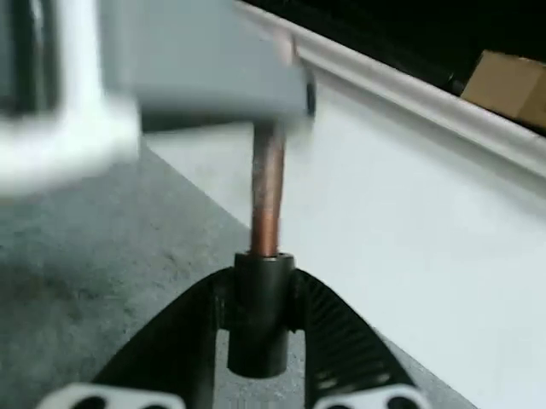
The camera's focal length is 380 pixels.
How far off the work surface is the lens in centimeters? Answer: 20 cm
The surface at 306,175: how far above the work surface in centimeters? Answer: 11 cm
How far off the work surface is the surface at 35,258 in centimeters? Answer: 0 cm
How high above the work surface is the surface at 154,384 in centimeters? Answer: 13 cm
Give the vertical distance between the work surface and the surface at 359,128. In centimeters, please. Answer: 19 cm
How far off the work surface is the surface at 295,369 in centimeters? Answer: 0 cm
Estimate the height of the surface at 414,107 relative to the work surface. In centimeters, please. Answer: 24 cm
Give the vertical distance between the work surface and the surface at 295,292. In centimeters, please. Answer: 14 cm
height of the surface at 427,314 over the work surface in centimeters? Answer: 5 cm
